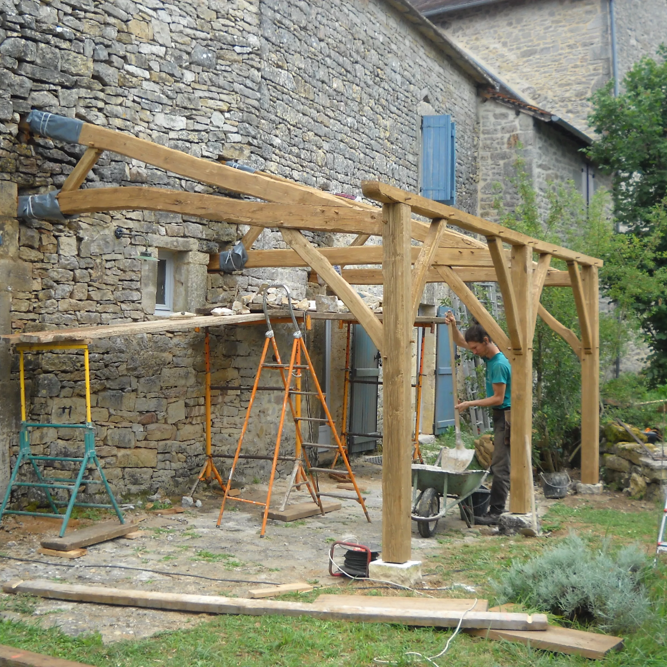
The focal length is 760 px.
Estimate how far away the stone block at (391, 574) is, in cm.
478.5
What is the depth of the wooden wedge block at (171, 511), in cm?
696.1
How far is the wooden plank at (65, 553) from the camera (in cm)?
544.5
